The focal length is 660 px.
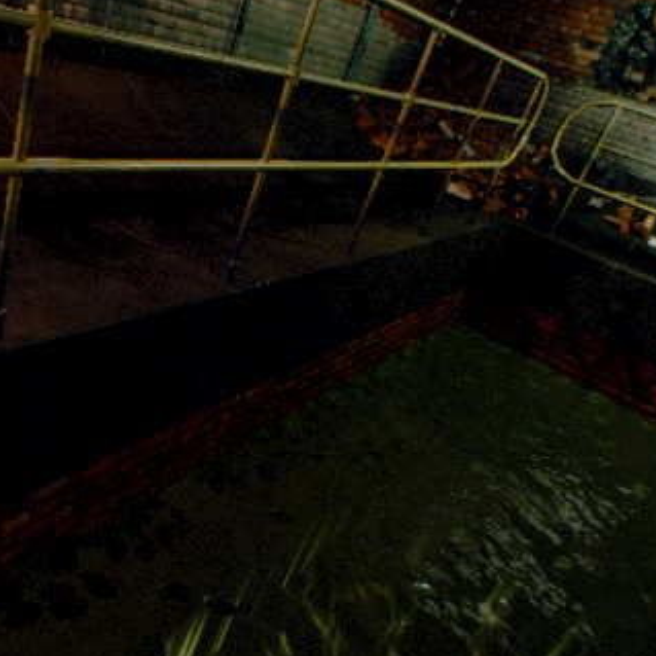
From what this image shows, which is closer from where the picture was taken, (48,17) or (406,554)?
(48,17)

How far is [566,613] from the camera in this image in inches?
303

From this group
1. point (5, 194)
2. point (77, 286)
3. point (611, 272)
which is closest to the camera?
point (77, 286)

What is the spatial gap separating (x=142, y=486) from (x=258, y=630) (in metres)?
4.05

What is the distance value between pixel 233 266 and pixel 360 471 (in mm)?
5148

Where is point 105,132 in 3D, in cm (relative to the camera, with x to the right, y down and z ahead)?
(-139, -121, 393)

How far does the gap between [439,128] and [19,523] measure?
23.5 ft

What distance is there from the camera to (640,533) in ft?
23.6

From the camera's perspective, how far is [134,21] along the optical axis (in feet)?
15.1

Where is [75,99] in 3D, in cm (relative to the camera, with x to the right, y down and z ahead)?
(-159, -143, 393)

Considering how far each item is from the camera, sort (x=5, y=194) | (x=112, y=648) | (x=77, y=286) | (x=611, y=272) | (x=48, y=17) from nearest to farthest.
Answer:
(x=48, y=17) < (x=77, y=286) < (x=5, y=194) < (x=112, y=648) < (x=611, y=272)

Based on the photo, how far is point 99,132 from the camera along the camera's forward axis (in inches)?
153

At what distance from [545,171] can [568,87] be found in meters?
1.05

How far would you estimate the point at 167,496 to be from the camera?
355cm

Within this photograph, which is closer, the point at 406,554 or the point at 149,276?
the point at 149,276

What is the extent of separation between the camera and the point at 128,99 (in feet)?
14.4

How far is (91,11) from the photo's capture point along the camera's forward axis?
4254mm

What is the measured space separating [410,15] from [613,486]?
5596 mm

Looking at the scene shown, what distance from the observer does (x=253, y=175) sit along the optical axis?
4.59 metres

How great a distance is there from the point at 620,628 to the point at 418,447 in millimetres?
2699

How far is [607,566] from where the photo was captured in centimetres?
739

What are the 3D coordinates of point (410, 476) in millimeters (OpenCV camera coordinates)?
(929, 1800, 8230)

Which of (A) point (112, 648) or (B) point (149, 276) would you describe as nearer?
(B) point (149, 276)
